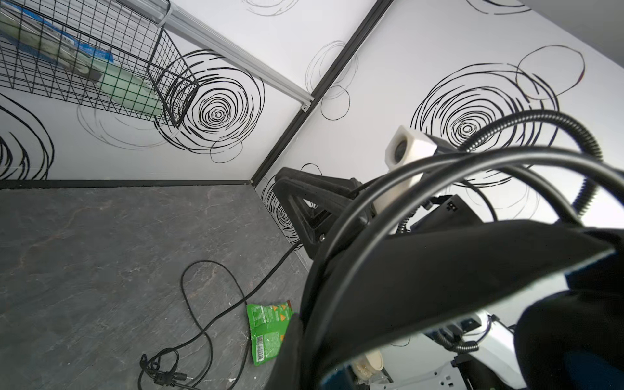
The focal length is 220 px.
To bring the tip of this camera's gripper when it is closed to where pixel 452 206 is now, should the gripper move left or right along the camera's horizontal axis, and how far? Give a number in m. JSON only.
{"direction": "right", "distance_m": 0.144}

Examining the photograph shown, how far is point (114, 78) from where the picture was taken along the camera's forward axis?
0.931 ft

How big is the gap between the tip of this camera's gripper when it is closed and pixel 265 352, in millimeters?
525

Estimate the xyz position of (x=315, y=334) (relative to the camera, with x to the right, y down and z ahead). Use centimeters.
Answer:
(0.2, 4.0, 6.8)

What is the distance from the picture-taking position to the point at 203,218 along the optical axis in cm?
67.4

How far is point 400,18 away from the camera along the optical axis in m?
0.679

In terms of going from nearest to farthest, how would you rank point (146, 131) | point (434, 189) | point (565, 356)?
point (434, 189)
point (565, 356)
point (146, 131)

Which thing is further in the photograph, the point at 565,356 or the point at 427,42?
the point at 427,42

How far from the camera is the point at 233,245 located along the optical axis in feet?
2.249

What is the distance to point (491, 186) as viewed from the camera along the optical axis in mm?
586

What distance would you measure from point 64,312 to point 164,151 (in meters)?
0.403

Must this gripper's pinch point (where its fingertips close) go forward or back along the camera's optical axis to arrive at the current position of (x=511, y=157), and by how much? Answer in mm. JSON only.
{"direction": "back", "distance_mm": 23}

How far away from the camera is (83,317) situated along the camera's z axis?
1.232 ft

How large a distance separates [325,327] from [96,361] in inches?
19.68

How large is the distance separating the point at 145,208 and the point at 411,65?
85.6 cm

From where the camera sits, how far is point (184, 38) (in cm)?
45.8

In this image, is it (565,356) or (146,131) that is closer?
(565,356)

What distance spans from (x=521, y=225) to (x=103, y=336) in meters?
0.569

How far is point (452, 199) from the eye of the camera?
22.2 centimetres

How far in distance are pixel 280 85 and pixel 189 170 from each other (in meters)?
0.399

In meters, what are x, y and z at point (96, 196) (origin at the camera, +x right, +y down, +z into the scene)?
(-0.502, -0.004, 0.510)

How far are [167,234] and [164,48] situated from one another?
1.321 ft

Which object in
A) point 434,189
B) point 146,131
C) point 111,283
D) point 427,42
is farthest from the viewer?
point 427,42

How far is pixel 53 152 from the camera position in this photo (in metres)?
0.464

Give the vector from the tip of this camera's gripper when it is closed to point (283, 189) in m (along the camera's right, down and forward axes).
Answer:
(-0.022, -0.058, 0.094)

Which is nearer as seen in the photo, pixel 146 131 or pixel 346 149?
pixel 146 131

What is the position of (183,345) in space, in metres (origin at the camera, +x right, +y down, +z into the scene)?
(-0.257, 0.279, 0.441)
